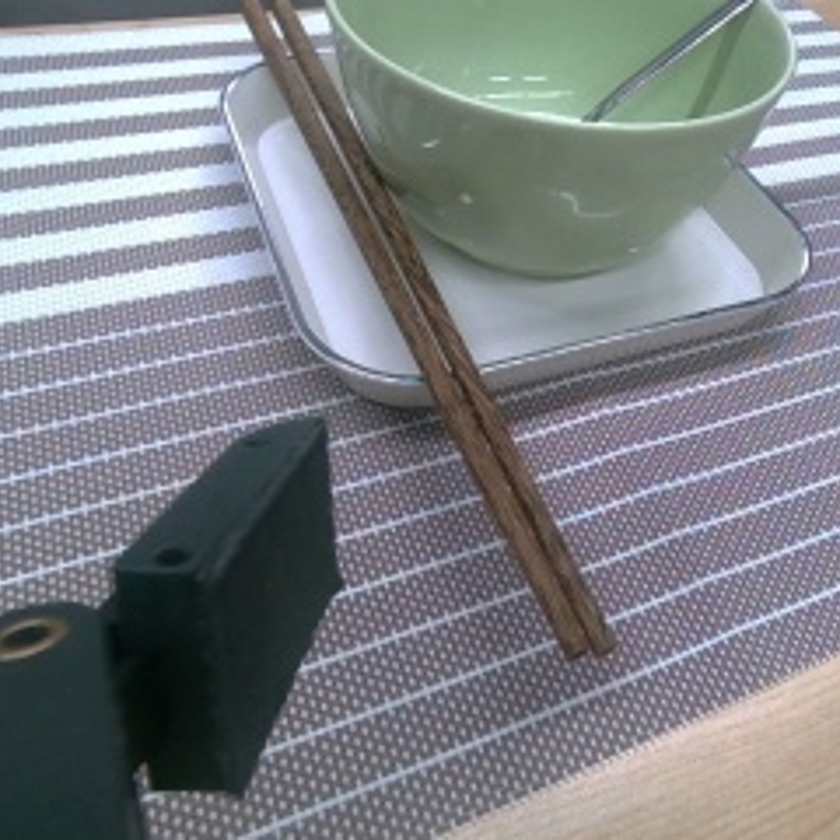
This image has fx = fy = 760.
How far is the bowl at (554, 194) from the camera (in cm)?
18.8
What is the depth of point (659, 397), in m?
0.206
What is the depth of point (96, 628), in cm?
6.2
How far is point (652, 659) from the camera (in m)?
0.160
